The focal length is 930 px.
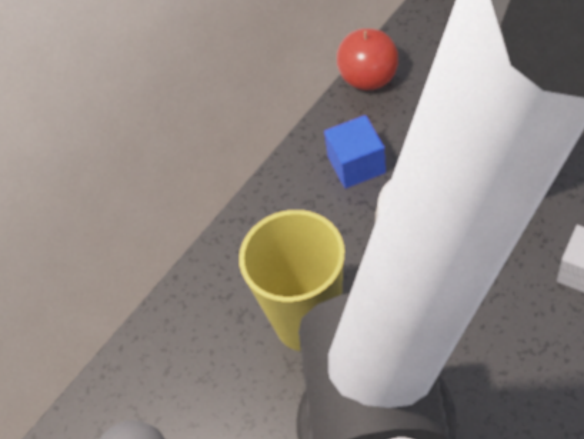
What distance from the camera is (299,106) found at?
1.48m

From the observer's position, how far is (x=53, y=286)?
3.834 ft

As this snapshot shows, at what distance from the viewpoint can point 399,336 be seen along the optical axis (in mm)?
526

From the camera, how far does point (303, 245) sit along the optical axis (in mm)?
757

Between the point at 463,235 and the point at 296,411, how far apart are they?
363mm

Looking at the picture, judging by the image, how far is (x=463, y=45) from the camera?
14.35 inches

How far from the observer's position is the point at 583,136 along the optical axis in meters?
0.87

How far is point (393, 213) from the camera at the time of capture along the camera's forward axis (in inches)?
18.36

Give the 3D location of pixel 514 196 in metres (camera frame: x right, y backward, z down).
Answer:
(0.100, -0.412, -0.010)

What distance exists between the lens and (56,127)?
103.8 centimetres

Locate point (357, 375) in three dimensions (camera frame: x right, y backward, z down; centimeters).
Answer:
(4.1, -58.5, 9.7)

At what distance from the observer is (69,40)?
3.249ft

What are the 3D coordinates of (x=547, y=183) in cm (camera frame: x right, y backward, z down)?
(11.7, -42.0, -1.6)

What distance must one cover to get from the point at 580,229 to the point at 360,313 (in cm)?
31.1
